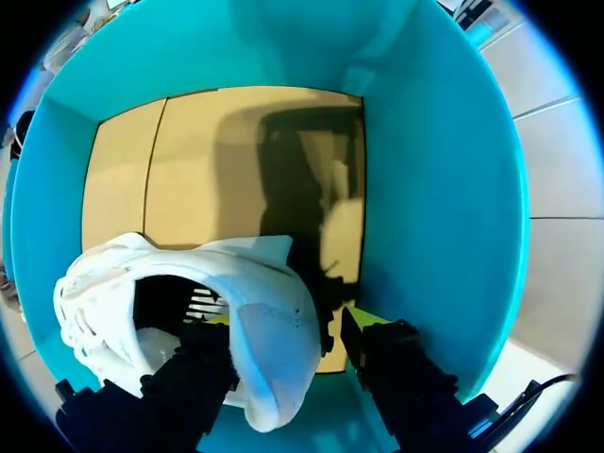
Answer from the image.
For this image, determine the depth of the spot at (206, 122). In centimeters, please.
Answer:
15.6 cm
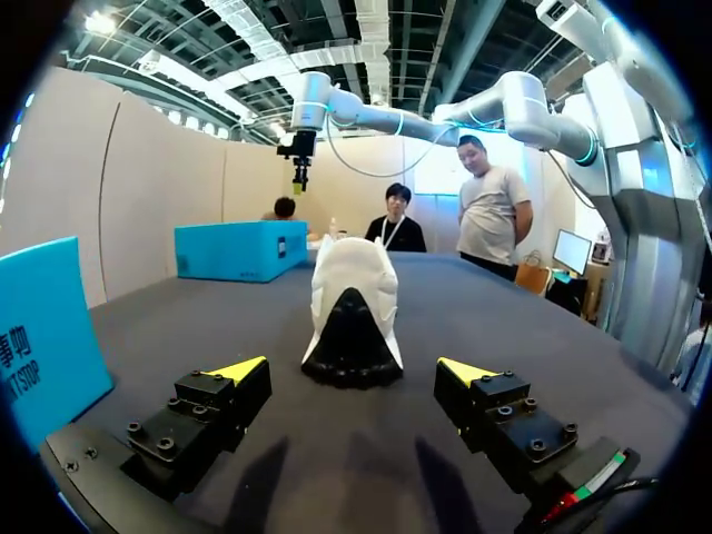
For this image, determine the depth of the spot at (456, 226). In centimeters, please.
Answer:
188.3 cm
